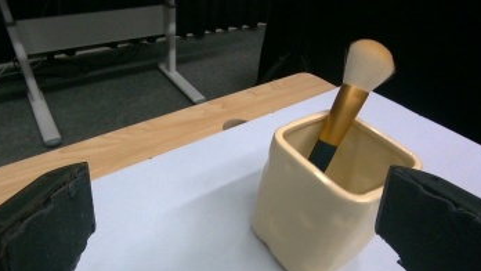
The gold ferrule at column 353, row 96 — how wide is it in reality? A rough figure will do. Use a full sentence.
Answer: The physical width of the gold ferrule at column 353, row 96 comes out to 2 cm.
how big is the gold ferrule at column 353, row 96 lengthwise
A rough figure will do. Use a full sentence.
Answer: The span of the gold ferrule at column 353, row 96 along its longest direction is 4 cm.
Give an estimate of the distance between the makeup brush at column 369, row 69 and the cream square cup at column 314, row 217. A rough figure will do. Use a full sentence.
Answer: The makeup brush at column 369, row 69 and the cream square cup at column 314, row 217 sit about 11 cm from each other.
